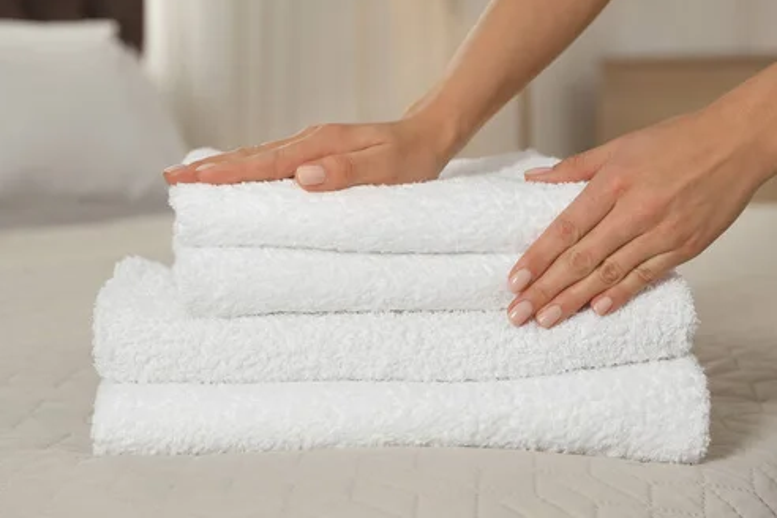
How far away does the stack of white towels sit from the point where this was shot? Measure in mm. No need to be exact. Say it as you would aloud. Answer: One thousand sixty-one millimetres.
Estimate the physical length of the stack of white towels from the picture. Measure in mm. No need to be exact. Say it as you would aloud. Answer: Three hundred forty-seven millimetres.
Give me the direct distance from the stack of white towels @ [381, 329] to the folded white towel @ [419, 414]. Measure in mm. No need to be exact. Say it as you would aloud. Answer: Fifty-four millimetres.
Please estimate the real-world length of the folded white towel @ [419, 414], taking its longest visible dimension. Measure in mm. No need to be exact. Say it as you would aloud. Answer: Three hundred fifty-three millimetres.
